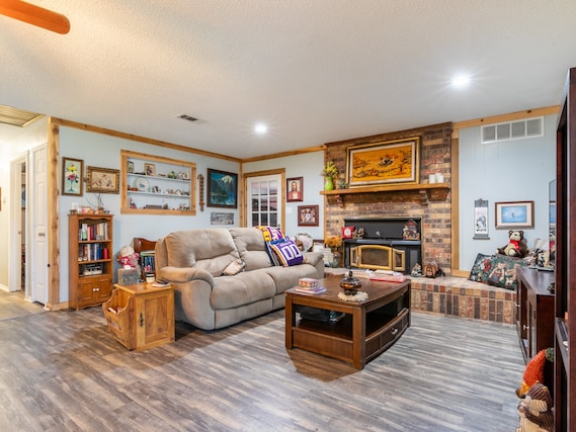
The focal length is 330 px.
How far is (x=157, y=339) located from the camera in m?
2.92

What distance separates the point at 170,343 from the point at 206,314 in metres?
0.39

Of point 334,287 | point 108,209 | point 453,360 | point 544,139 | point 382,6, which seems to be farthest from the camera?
point 108,209

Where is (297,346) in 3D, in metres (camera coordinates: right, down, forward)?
(0.08, 1.12, 2.80)

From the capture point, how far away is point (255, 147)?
6012 millimetres

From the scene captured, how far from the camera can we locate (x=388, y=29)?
2277 millimetres

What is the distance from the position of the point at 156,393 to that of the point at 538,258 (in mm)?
3543

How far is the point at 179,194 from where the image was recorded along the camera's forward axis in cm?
590

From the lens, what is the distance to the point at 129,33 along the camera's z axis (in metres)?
2.38

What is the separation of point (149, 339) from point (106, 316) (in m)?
0.62

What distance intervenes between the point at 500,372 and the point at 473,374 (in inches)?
8.6

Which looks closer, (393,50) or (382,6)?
(382,6)

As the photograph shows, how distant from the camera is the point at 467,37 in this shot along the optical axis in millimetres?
2364

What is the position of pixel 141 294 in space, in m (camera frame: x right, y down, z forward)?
(-1.24, 0.67, 2.81)

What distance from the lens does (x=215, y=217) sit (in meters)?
6.53

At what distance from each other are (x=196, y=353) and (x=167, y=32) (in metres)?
2.48

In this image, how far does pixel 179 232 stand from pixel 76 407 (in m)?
1.92

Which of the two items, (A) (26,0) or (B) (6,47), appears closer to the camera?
(A) (26,0)

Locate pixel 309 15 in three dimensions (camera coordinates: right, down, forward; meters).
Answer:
(0.14, -1.31, 2.14)

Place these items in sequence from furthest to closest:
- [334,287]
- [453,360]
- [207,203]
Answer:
[207,203] → [334,287] → [453,360]

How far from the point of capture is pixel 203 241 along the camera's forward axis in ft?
12.5

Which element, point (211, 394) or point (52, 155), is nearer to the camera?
point (211, 394)

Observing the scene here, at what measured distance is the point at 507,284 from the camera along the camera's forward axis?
3.60 m
